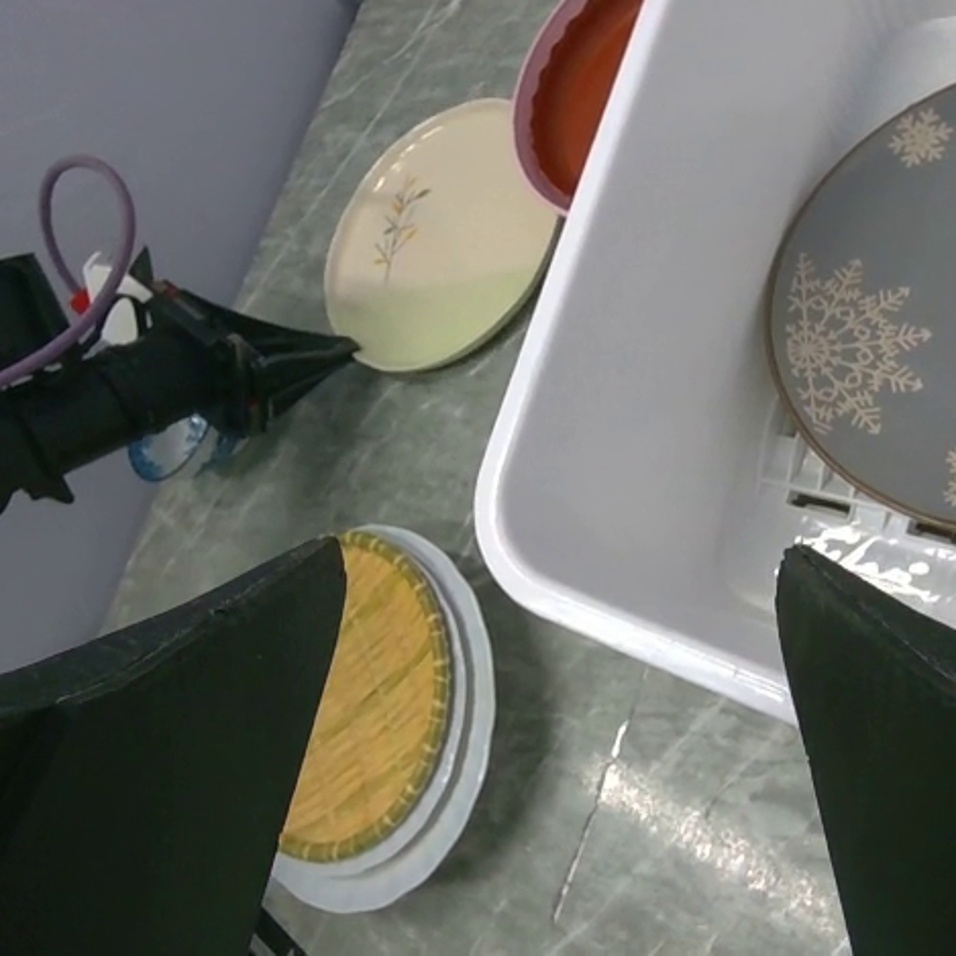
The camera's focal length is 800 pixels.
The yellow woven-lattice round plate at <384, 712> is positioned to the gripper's left.
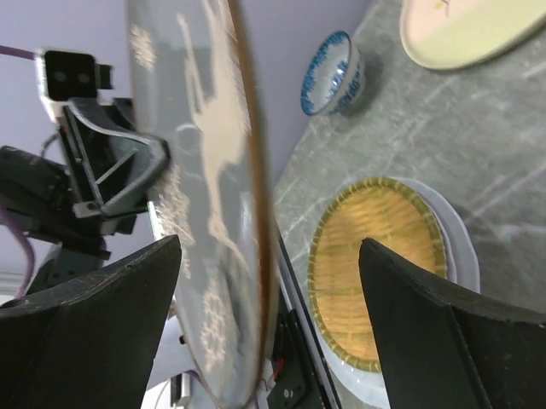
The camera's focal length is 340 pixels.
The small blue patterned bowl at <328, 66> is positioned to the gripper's right.
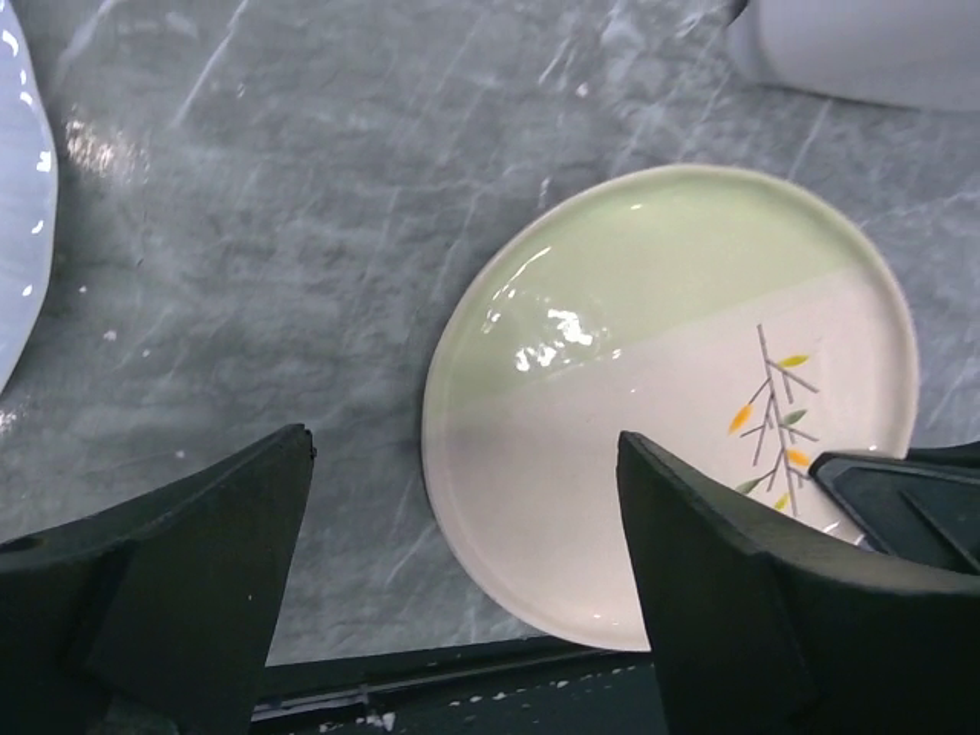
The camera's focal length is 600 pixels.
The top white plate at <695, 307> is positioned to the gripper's right.
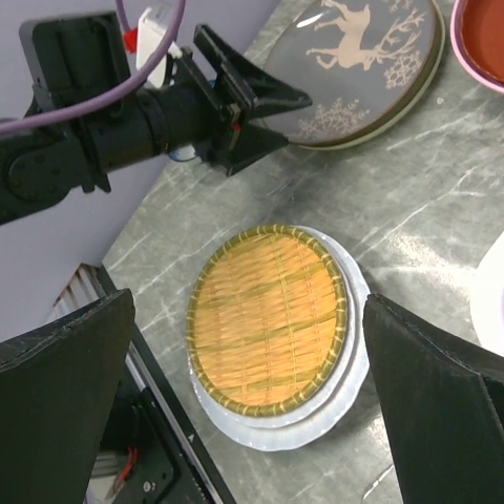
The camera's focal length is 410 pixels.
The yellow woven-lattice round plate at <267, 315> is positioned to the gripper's right.
